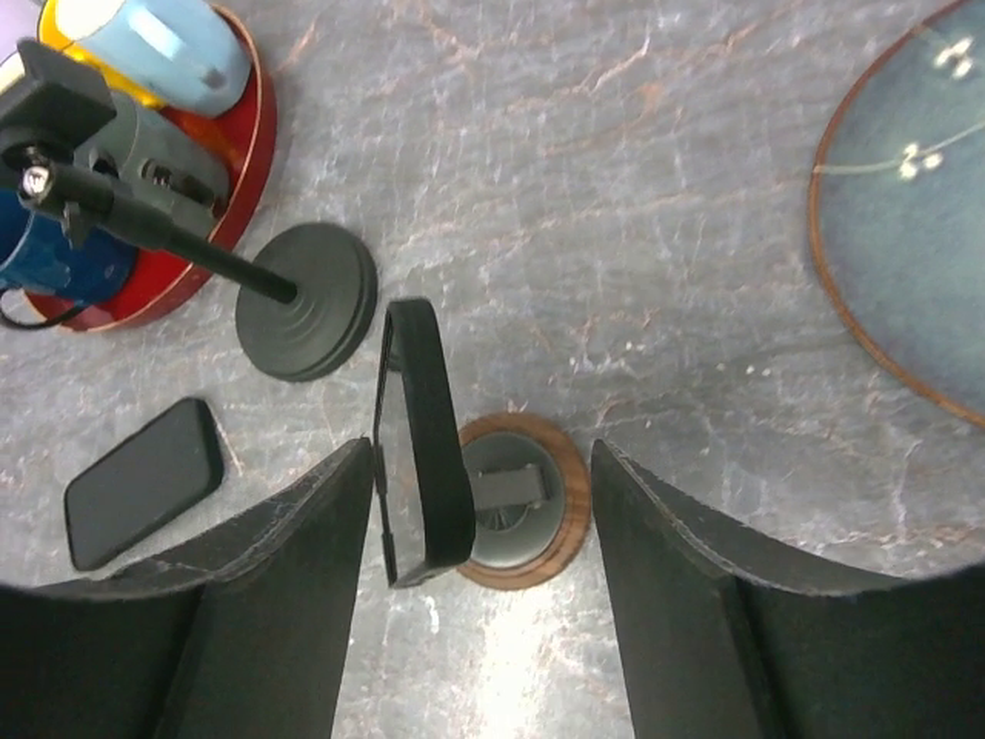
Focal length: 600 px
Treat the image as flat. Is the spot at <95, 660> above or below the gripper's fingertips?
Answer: Below.
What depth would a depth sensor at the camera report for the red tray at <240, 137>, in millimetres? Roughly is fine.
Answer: 479
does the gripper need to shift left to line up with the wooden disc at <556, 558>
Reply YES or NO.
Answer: NO.
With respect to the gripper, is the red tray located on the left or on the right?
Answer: left
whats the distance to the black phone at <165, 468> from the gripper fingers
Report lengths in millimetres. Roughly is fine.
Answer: 359
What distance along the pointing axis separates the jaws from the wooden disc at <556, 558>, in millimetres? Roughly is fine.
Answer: 43
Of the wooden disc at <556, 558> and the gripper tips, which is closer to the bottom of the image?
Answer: The wooden disc at <556, 558>.
